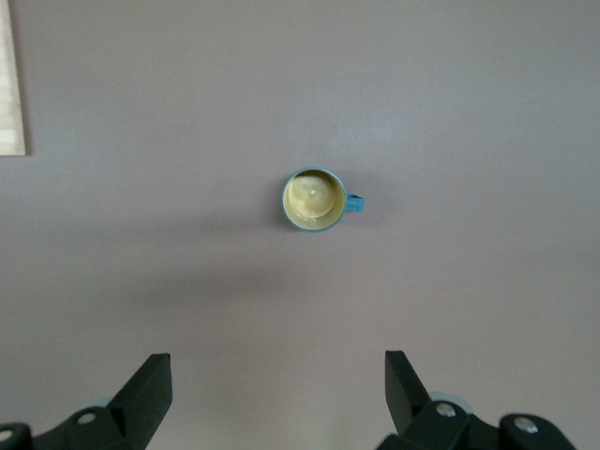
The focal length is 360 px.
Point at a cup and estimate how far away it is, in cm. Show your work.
Pixel: (315, 197)
Endpoints: (304, 168), (333, 224)
Span in pixels = sqrt((333 - 304)^2 + (224 - 168)^2) = 63 px
Physical span ≈ 9.3 cm
Depth = focal length * physical span / span in pixels = 360 * 9.3 / 63 = 53.1 cm
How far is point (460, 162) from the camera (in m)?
0.536
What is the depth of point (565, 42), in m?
0.511
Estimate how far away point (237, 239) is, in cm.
55.3
